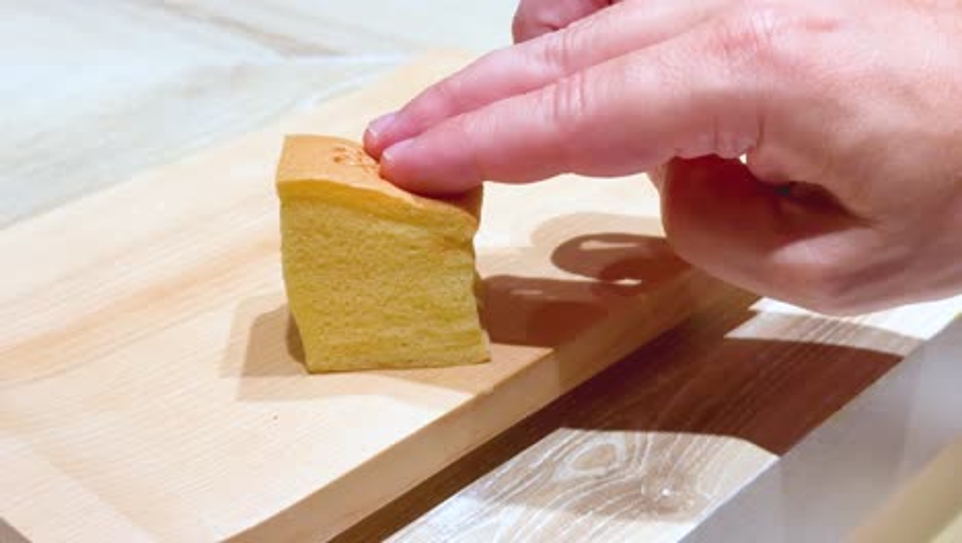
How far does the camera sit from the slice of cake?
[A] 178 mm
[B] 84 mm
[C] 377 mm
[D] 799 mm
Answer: C
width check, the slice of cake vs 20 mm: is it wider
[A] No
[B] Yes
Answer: B
